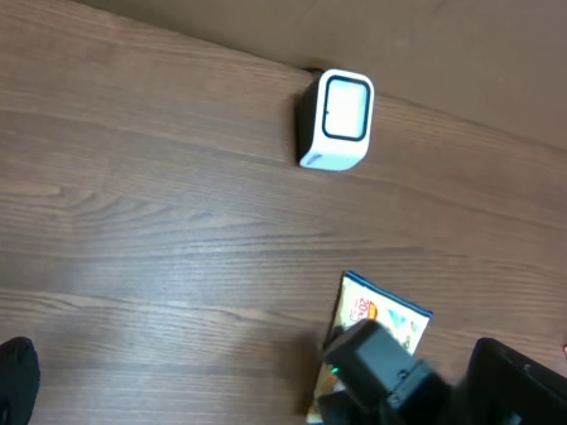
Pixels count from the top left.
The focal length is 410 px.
Given the scanner at (336, 119) and point (38, 187), return the one farther from the camera. Tell me briefly.
That's the scanner at (336, 119).
Tell me the distance between the camera and point (417, 318). Tell me briefly.
0.647 metres.
What is the distance between the camera and point (565, 51)? Tell me briefly.
That's 0.612 metres.
Given point (341, 92) and point (532, 416), return the one closer to the camera. Tell me briefly.
Going with point (532, 416).
what depth is point (32, 312) at
Tell me briefly.
Roughly 0.420 metres.
Is the gap between the camera and point (186, 413) smaller than 0.2 metres? True or false?
false
